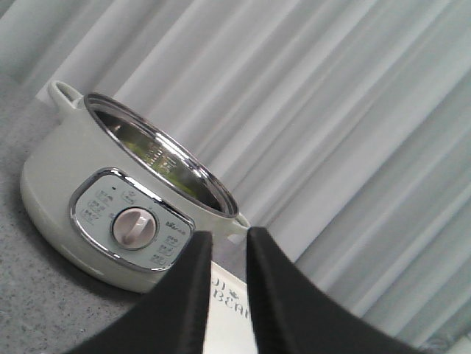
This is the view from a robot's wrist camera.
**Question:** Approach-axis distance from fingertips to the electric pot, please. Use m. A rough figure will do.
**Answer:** about 0.20 metres

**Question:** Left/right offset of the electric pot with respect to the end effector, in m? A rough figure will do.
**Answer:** 0.10 metres left

